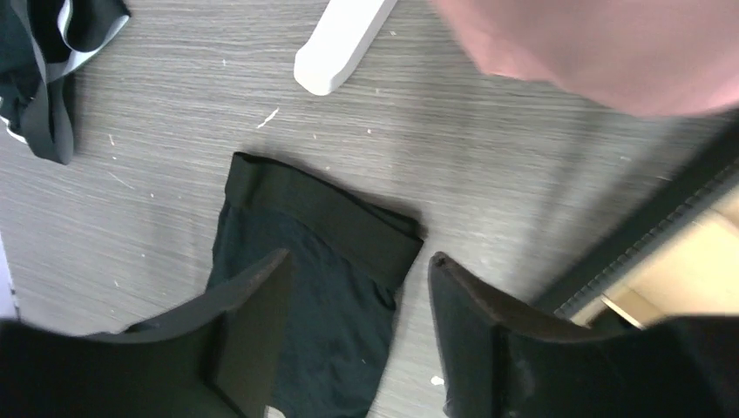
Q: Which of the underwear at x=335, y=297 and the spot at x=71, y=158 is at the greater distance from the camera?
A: the spot at x=71, y=158
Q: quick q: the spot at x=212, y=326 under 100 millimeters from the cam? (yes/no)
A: yes
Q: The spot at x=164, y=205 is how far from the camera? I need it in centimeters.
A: approx. 35.8 centimeters
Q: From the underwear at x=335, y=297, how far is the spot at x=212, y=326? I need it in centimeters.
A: approx. 22.5 centimeters
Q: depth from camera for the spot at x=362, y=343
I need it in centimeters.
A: approx. 29.8 centimeters
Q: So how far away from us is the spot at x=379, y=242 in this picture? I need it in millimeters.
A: approx. 264 millimeters
